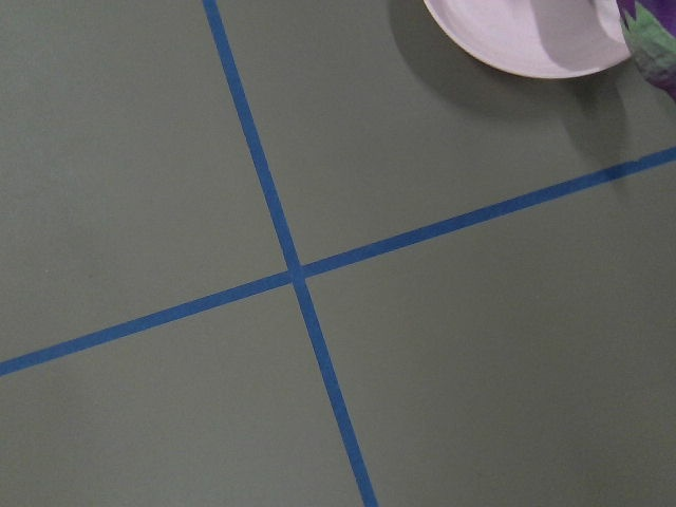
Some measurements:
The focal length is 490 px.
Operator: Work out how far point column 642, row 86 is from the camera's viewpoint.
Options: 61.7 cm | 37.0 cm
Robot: 37.0 cm
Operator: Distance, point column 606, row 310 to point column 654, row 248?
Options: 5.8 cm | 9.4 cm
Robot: 5.8 cm
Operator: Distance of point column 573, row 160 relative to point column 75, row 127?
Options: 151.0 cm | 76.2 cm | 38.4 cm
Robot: 38.4 cm
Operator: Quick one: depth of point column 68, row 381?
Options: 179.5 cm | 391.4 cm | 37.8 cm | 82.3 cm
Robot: 37.8 cm
